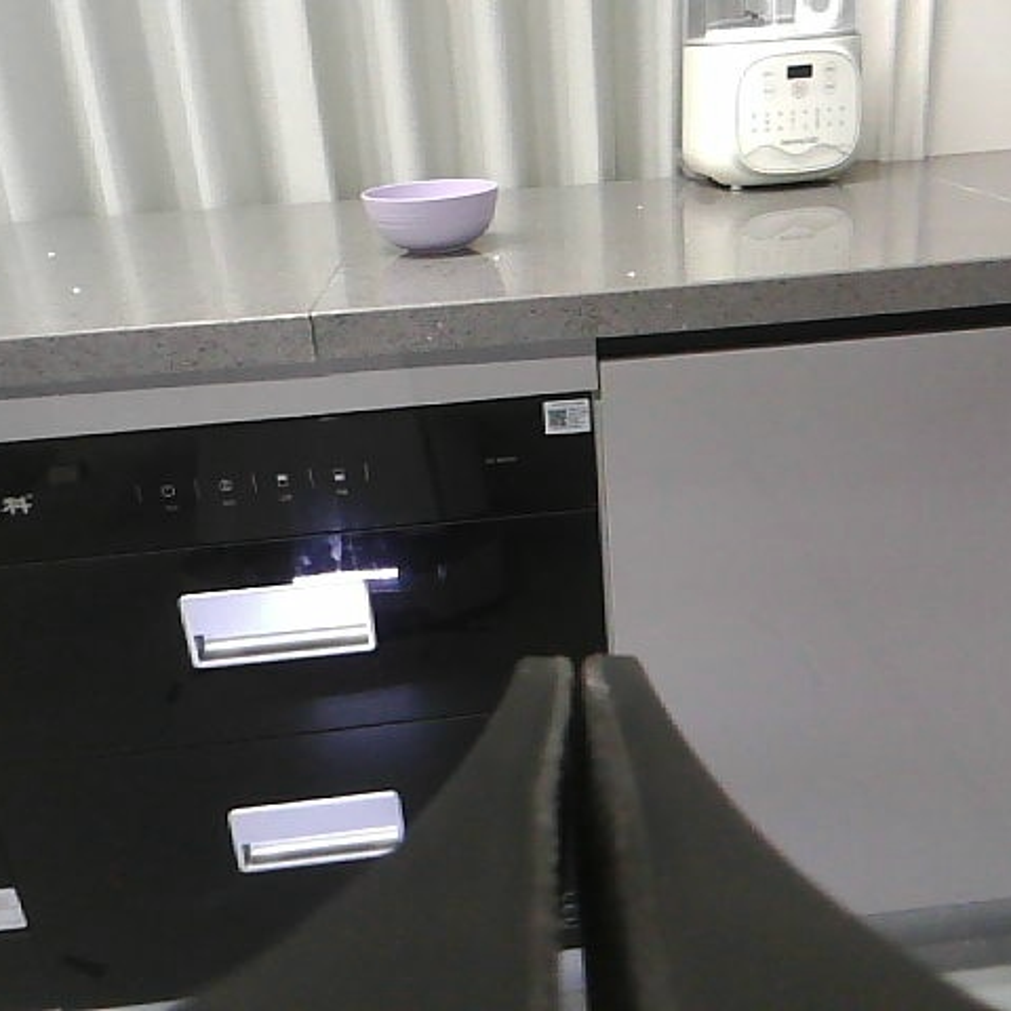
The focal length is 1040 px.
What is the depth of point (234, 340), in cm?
82.8
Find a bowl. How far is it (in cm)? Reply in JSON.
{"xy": [428, 215], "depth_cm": 97.9}
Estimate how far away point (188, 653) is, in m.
0.954
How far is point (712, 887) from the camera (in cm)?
7.3
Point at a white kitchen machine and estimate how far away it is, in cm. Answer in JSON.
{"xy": [771, 64], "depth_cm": 120.0}
